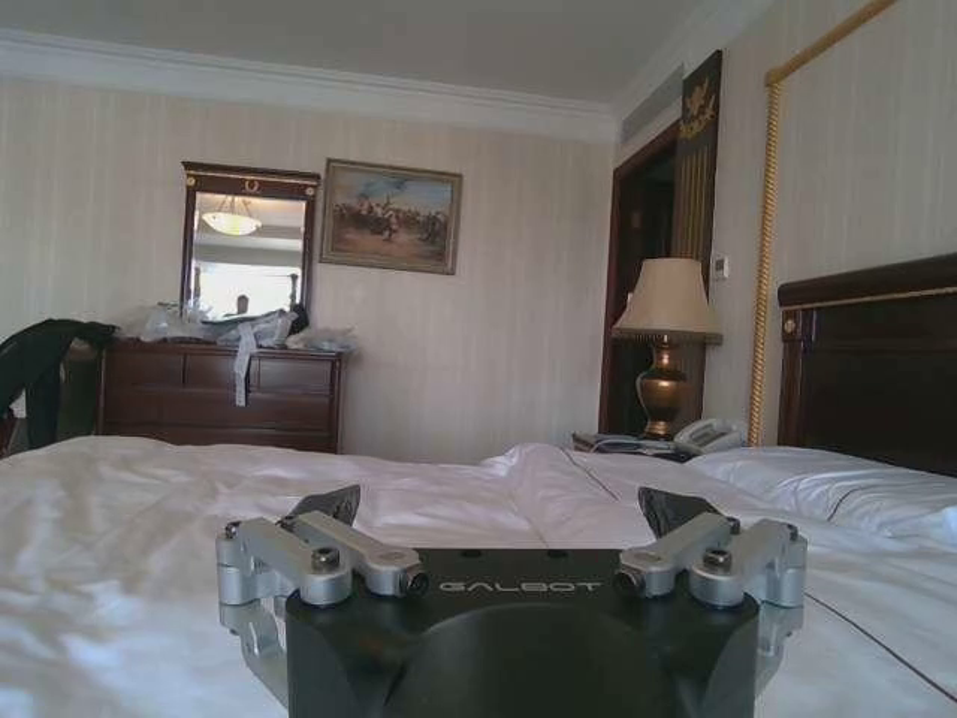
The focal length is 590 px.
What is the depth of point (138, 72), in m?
3.31
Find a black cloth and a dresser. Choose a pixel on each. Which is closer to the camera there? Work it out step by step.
Black cloth: pixel (32, 355), depth: about 249.1 cm
Dresser: pixel (168, 392), depth: about 289.4 cm
Depths: 249.1 < 289.4
Closer: black cloth
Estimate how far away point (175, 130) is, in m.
3.35
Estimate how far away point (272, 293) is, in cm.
339.2
